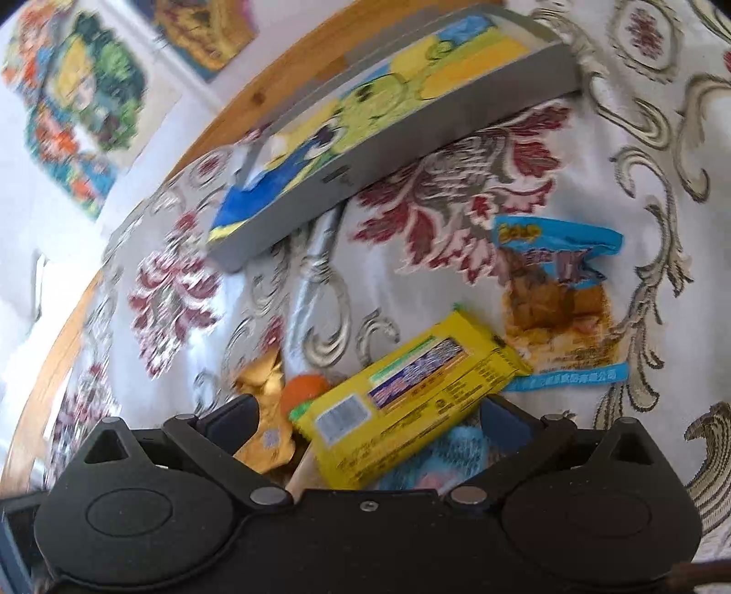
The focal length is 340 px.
What's farther from the viewpoint: the spot at (x=382, y=221) or the spot at (x=442, y=409)? Answer: spot at (x=382, y=221)
Farther one, the spot at (x=247, y=308) or the spot at (x=564, y=87)? Answer: spot at (x=247, y=308)
For this image, is the camera closer to the spot at (x=321, y=470) or not, when compared with the spot at (x=125, y=445)? (yes/no) Answer: No
dist the spot at (x=548, y=453) to the spot at (x=442, y=409)? Answer in inches. Answer: 3.3
How far away does the spot at (x=548, y=453) sit from the point where this was shot? Answer in inches. Answer: 2.7
